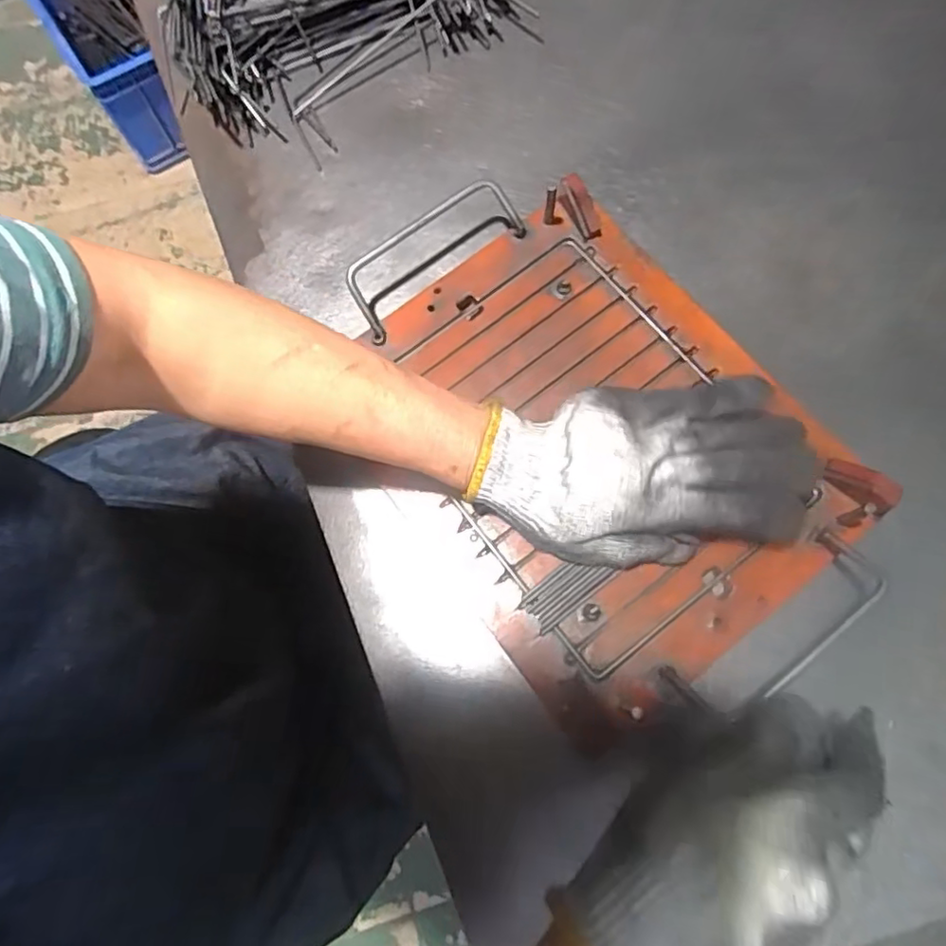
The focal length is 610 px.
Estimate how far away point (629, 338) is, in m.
0.381
